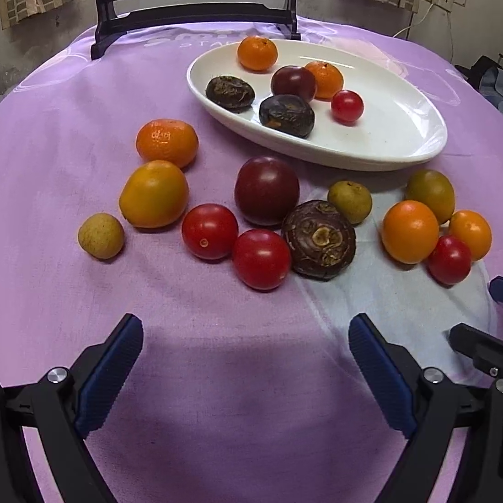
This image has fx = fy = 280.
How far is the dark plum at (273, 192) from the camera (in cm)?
15.9
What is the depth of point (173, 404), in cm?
10.9
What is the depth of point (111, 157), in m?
0.196
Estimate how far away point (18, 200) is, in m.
0.169
